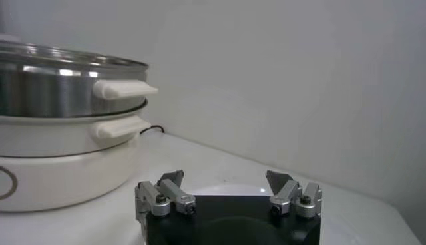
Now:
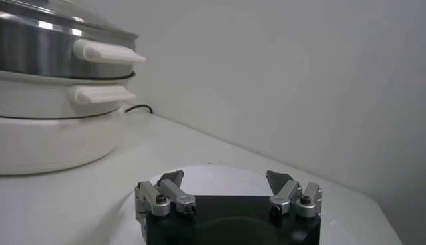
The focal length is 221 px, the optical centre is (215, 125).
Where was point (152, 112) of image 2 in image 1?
[164, 132]
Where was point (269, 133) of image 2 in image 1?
[281, 145]
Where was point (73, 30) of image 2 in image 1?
[90, 73]
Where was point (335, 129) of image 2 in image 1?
[348, 137]
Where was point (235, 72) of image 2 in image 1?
[242, 88]
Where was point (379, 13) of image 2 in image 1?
[382, 21]
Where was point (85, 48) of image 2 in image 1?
[104, 89]
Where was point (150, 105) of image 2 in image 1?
[162, 125]
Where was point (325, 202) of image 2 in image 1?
[344, 214]
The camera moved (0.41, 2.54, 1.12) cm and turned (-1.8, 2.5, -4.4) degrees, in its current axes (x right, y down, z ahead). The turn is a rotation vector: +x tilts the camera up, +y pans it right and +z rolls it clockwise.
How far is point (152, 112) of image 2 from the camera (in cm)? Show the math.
Same point in image 1: (164, 132)
Lens distortion: small
With the camera's turn undone = (164, 132) rotated by (1.8, -2.5, 4.4) degrees = (154, 121)
Shift in y = 121 - 112 = 9 px, too small to triangulate
Depth: about 69.3 cm
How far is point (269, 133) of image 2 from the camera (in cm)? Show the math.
Same point in image 1: (281, 145)
Lens distortion: small
With the camera's turn undone = (281, 145) rotated by (1.8, -2.5, 4.4) degrees = (269, 142)
Shift in y = 142 - 133 = 9 px, too small to triangulate
Depth: about 56.9 cm
